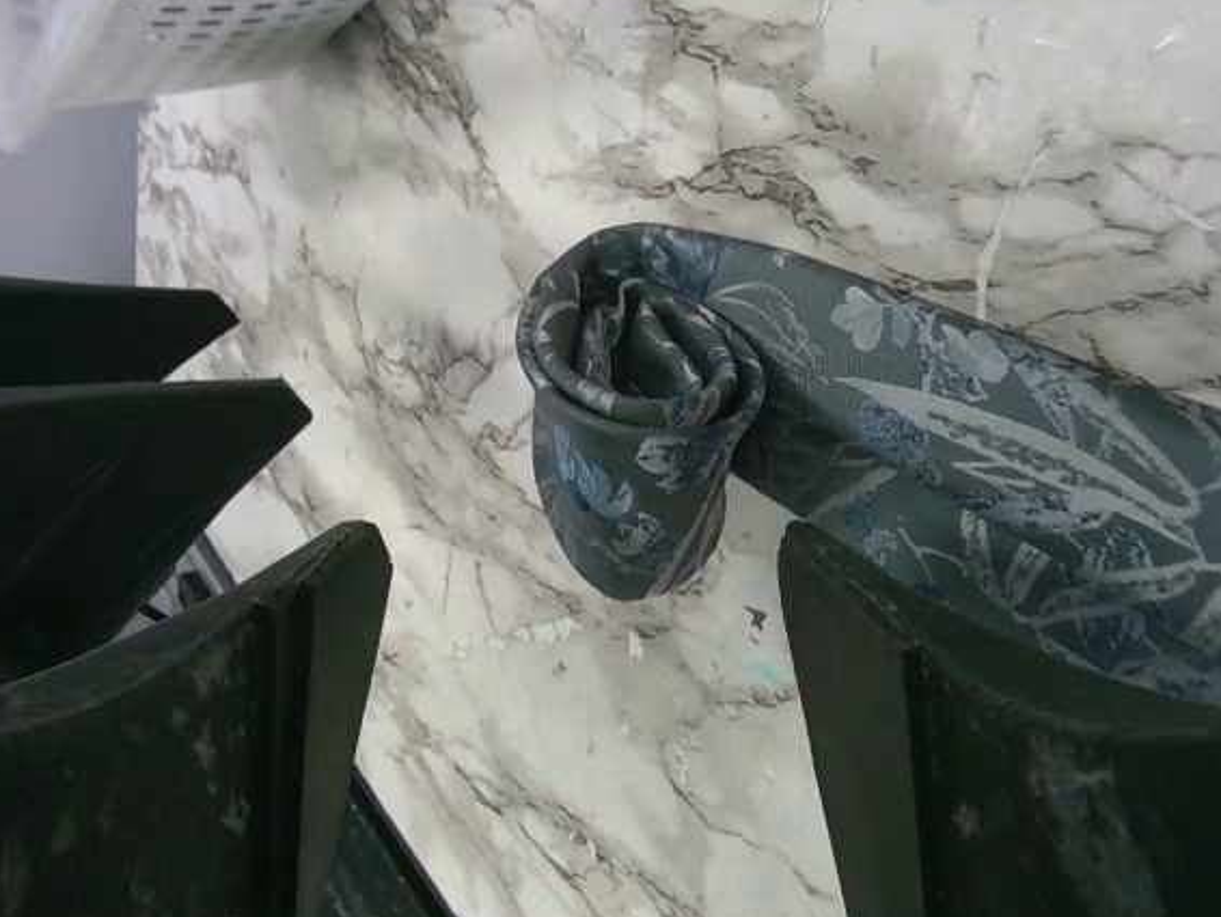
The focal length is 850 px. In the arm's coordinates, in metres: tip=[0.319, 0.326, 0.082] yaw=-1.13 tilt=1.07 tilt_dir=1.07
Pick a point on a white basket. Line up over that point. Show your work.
White basket: at (98, 5)
Going straight down, the gripper lands at: (639, 529)
Offset right in the picture: about -0.113 m
Offset up in the picture: about 0.115 m
Picture right, in the arm's axes = (cos(yaw), sin(yaw)) = (cos(-1.13), sin(-1.13)) = (0.427, -0.904)
Picture up, in the arm's axes = (-sin(yaw), cos(yaw)) = (0.904, 0.427)
Move = offset right * picture right + offset up * picture up = -0.113 * (0.427, -0.904) + 0.115 * (0.904, 0.427) = (0.056, 0.151) m
Target = tip + move = (0.319, 0.326) + (0.056, 0.151) = (0.375, 0.477) m
Length of the move = sqrt(0.056^2 + 0.151^2) = 0.161 m
Lined up before the move (within 0.02 m)? 0.161 >= 0.02, so no
